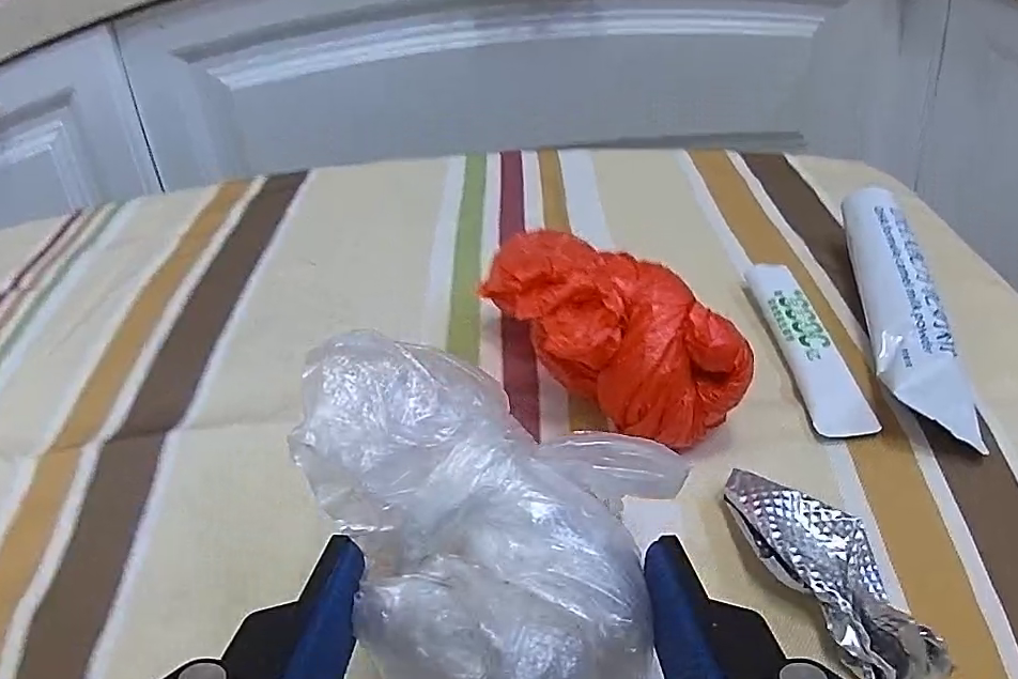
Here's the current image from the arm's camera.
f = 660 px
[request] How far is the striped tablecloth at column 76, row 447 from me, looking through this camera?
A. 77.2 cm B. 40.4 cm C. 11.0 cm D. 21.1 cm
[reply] D.
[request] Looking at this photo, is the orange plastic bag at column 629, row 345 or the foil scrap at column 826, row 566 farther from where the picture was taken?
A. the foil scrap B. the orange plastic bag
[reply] B.
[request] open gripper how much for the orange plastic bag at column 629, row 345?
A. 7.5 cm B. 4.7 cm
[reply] B.
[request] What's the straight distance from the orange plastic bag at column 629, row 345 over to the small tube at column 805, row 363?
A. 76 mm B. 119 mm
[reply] A.
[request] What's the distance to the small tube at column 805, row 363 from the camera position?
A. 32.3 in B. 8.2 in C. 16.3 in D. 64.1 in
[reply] B.
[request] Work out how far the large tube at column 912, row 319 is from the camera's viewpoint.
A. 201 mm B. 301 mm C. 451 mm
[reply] A.
